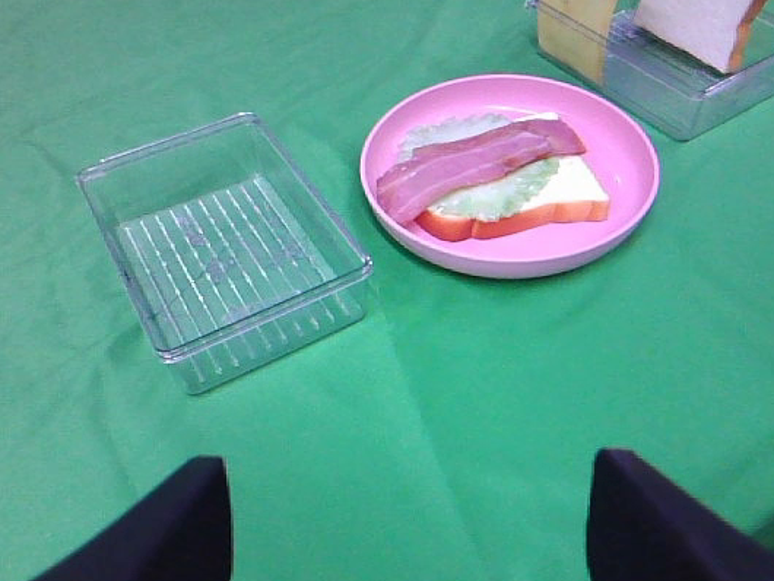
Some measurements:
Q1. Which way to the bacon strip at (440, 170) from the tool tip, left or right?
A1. Confirmed: right.

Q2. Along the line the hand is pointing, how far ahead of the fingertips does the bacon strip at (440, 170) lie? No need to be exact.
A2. 41 centimeters forward.

